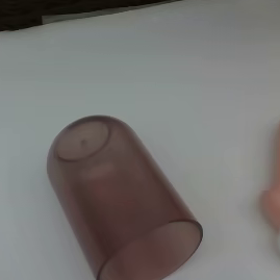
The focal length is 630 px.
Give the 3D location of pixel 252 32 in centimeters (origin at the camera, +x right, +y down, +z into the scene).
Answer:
(8.7, -8.3, 50.6)

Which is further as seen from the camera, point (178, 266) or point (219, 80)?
point (219, 80)

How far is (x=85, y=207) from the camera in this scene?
0.342m

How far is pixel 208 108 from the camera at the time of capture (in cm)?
45.3

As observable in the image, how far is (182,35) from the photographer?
1.643 feet

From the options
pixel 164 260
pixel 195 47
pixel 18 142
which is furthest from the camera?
pixel 195 47

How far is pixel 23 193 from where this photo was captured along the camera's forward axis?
398 mm

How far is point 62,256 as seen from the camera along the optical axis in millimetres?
371

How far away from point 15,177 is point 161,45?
6.46 inches

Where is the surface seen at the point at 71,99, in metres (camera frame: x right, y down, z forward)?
(-0.049, -0.029, 0.453)

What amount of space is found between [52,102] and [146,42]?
9.5 cm

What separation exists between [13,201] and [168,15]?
0.698ft

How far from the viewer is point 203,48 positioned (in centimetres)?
49.3

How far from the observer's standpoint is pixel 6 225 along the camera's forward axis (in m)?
0.382

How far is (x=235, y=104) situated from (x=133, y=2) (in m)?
0.125

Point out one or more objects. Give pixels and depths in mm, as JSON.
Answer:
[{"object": "cup", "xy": [120, 203], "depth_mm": 332}]

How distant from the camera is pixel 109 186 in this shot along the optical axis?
34.1 centimetres

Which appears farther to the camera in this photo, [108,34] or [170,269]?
[108,34]
